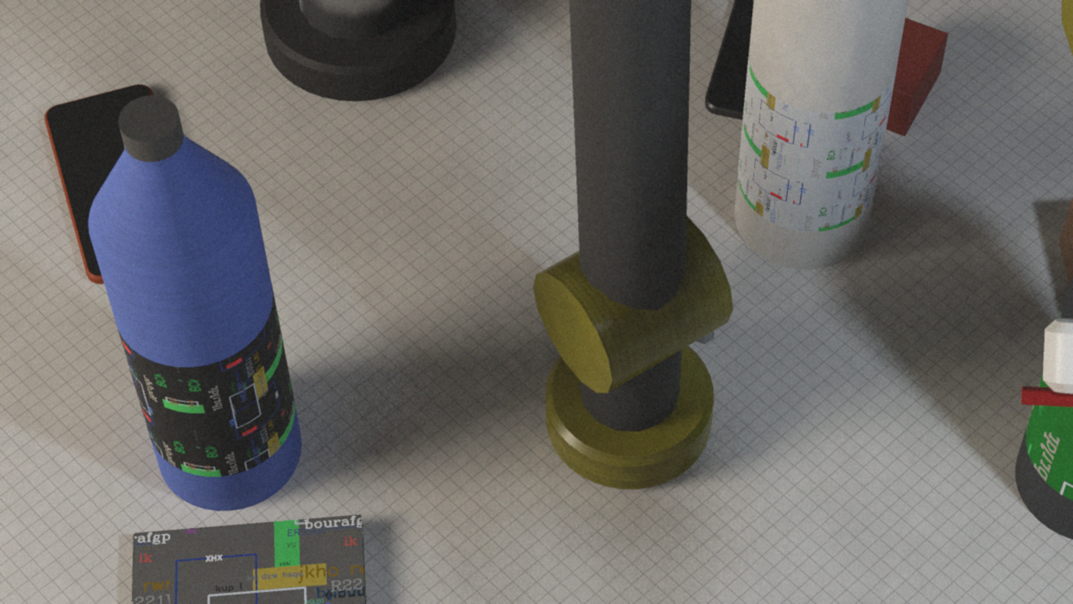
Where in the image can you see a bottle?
[195,313]

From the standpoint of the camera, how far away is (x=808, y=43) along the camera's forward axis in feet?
4.104

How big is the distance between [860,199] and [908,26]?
16.8 cm

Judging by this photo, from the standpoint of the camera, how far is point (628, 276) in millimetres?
1188

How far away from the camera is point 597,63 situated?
1.065 metres

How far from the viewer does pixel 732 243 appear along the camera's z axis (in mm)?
1435

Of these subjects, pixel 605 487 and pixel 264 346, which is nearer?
pixel 264 346

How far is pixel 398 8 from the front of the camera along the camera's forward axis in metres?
1.492

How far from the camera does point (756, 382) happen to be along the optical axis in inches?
54.01

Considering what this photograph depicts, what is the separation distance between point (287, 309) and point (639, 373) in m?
0.277

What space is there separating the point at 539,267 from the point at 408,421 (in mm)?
142

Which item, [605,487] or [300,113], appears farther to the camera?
[300,113]

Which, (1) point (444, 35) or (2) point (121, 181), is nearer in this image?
(2) point (121, 181)

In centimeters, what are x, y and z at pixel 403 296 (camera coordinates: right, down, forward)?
(-8.5, -0.4, 141.4)

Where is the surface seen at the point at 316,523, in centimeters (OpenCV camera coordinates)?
(-13.0, 13.1, 130.5)

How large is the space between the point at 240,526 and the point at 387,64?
35.0cm

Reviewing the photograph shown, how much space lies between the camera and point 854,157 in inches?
52.62

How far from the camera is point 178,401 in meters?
1.228
